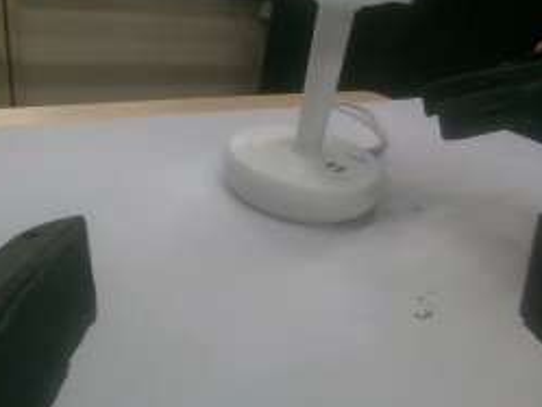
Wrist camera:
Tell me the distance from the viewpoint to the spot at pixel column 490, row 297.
27.9cm

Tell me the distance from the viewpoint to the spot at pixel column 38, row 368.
7.5cm

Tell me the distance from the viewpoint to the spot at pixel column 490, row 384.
21.7cm

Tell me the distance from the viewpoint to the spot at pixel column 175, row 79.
165.3cm

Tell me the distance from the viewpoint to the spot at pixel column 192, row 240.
27.4cm

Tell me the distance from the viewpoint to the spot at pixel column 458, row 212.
37.3cm

